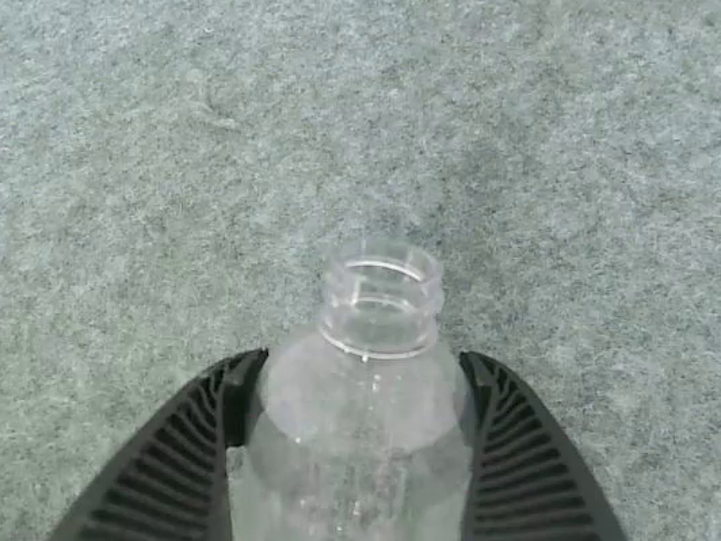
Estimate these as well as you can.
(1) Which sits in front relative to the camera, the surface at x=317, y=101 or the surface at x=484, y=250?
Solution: the surface at x=484, y=250
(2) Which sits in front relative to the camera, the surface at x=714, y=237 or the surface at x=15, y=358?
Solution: the surface at x=714, y=237
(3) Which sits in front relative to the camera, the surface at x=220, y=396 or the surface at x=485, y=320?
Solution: the surface at x=220, y=396
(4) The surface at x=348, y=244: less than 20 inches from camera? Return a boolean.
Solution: true
